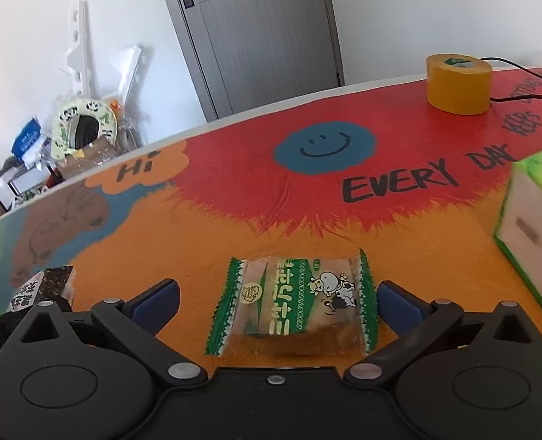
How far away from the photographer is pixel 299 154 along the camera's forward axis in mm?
272

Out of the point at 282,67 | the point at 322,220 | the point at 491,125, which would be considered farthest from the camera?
the point at 282,67

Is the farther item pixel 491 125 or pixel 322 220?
pixel 491 125

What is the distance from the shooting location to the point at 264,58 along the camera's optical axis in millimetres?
1554

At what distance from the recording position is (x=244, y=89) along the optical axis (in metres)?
1.655

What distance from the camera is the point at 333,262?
0.155m

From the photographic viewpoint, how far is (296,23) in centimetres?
144.7

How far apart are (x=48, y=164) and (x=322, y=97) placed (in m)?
1.639

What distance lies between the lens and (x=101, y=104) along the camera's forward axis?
1.241 meters

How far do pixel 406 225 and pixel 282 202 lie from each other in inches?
3.60

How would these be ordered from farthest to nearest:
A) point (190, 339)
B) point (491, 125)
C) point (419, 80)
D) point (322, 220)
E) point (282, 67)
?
point (282, 67)
point (419, 80)
point (491, 125)
point (322, 220)
point (190, 339)

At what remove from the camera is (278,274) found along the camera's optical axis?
0.156 meters

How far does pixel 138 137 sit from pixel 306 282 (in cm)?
181.0

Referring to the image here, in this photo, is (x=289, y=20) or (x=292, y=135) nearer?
(x=292, y=135)

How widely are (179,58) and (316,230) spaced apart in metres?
1.626

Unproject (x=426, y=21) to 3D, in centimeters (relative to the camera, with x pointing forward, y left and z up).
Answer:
(73.2, -48.9, 62.0)

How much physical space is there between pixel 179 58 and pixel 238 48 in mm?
330

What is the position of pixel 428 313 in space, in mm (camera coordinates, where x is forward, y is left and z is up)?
(88, -51, -31)

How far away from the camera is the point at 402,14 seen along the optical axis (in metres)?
0.843

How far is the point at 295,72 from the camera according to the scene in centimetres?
163.6

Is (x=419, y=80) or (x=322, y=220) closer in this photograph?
(x=322, y=220)

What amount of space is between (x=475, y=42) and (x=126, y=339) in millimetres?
903

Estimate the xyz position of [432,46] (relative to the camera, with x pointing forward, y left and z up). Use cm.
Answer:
(77.4, -51.3, 55.0)
